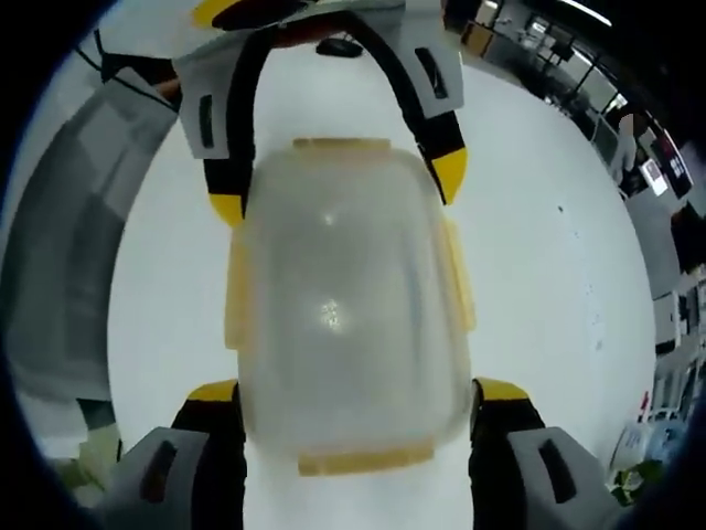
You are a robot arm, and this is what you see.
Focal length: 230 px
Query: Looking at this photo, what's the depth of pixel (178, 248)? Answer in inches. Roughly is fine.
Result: about 7 inches
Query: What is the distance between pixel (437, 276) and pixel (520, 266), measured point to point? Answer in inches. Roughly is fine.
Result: about 5 inches
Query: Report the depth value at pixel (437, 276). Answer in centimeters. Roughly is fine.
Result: about 14 centimeters
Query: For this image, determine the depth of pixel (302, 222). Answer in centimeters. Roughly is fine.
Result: about 14 centimeters
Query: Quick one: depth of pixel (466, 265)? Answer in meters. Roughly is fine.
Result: about 0.19 meters
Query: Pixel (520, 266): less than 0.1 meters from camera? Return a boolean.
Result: false
